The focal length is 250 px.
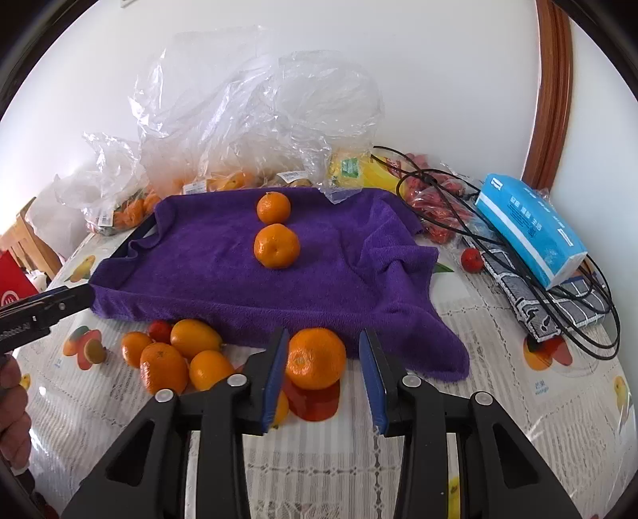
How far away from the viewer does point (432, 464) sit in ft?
0.133

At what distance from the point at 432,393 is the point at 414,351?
0.317 ft

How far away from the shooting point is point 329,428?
135 mm

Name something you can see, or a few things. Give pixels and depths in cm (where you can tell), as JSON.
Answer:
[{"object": "round orange mandarin", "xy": [316, 358], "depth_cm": 13.9}, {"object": "white lace-patterned tablecloth", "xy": [498, 383]}]

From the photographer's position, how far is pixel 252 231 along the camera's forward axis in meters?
0.293

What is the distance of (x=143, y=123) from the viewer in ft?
0.573

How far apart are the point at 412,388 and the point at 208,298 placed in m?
0.201

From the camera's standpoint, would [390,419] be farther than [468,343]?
No

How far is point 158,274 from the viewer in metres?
0.240

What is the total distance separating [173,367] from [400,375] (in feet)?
0.471

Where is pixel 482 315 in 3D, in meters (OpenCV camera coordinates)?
(0.147, 0.040, 0.190)

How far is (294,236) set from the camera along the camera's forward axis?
0.227 m

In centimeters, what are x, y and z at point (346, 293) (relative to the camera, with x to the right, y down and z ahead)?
(2.0, 1.8, 21.4)

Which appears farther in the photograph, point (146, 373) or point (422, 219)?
point (422, 219)

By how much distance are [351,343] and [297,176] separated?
0.260 metres

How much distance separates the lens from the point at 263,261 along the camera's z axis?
0.744 feet

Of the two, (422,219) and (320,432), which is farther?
(422,219)

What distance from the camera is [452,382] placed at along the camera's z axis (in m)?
0.151
